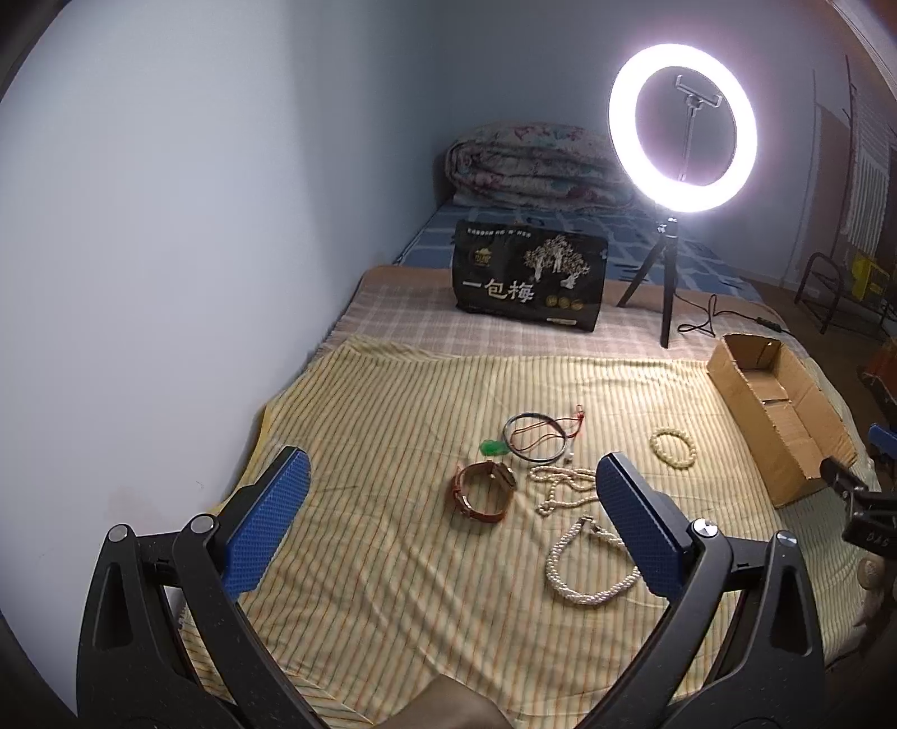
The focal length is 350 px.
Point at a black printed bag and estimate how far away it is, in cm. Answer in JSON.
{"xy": [530, 281], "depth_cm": 50.7}
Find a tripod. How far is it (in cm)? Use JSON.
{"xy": [670, 250], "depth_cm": 44.5}
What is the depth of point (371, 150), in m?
0.611
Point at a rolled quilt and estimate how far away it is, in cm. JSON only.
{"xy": [533, 166], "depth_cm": 105.8}
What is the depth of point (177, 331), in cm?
24.8
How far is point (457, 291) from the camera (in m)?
0.555
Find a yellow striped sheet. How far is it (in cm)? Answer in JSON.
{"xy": [393, 561], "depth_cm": 25.7}
